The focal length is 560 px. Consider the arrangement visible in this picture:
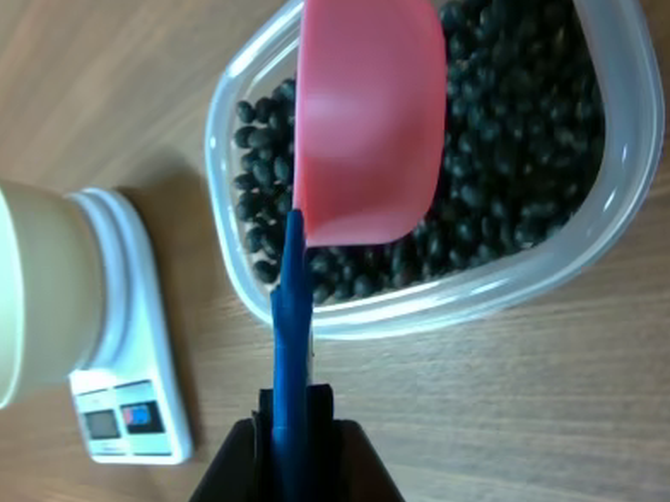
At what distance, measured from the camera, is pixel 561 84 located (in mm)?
180

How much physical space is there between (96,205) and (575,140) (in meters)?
0.334

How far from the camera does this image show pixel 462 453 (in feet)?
0.801

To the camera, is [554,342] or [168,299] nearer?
[554,342]

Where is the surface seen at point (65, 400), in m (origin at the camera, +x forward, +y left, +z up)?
(0.550, 0.275, -0.153)

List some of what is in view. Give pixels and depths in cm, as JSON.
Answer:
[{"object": "tub", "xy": [624, 58], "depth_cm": 12.8}, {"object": "beans", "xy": [513, 128], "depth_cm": 18.9}, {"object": "pink scoop", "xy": [368, 110], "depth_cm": 12.5}]

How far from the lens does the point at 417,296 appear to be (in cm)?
17.5

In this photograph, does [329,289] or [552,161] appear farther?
[329,289]

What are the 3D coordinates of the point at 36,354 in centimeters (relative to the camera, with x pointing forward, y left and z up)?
(33.7, 18.8, -6.5)

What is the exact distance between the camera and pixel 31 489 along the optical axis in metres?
0.643

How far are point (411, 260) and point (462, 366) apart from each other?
0.067 m

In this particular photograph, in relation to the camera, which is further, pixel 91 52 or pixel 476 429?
pixel 91 52

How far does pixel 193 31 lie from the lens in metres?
0.362

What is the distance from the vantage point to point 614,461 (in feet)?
0.667

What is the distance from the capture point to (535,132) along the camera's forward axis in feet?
0.605

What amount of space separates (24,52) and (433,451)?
0.588m

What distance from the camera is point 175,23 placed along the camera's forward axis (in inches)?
14.87

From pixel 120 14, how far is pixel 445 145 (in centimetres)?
34.2
